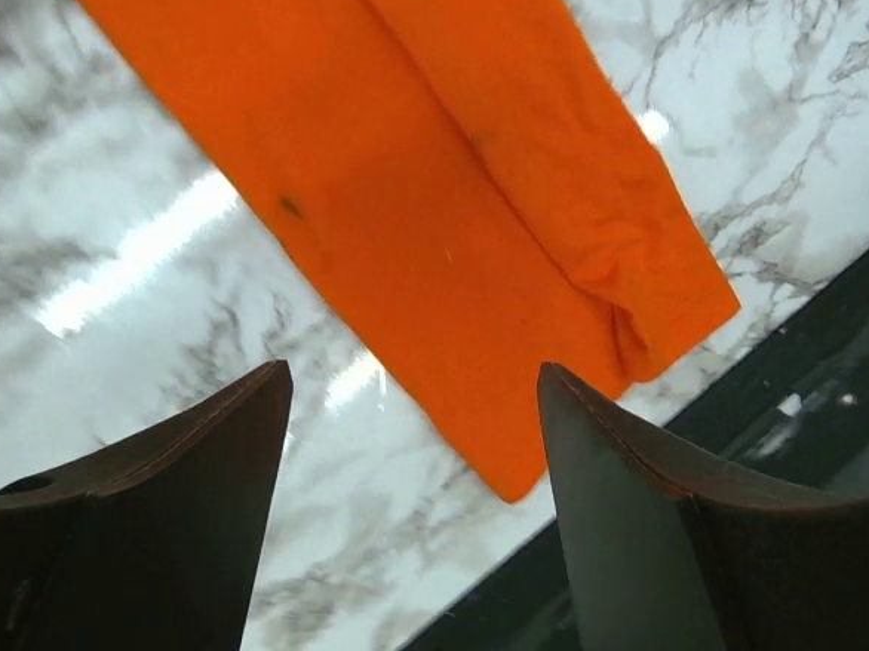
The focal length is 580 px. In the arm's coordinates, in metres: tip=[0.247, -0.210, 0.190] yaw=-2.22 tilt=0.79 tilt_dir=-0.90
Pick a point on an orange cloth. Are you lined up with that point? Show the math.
Orange cloth: pixel (404, 101)
Going straight down, the gripper lands at: (348, 302)
Gap right in the image ≈ 0.031 m
Gap up in the image ≈ 0.104 m
Image right, in the arm's axes = (cos(yaw), sin(yaw)) = (cos(-2.22), sin(-2.22)) = (-0.605, -0.797)
Image up, in the arm's axes = (-sin(yaw), cos(yaw)) = (0.797, -0.605)
Move = gap right · image right + gap up · image up = 0.031 · (-0.605, -0.797) + 0.104 · (0.797, -0.605) = (0.064, -0.088) m
Target = tip + move = (0.247, -0.210) + (0.064, -0.088) = (0.311, -0.298) m
Length of the move = √(0.064² + (-0.088)²) = 0.109 m
Lined up (within 0.02 m)? 0.109 ≥ 0.02, so no
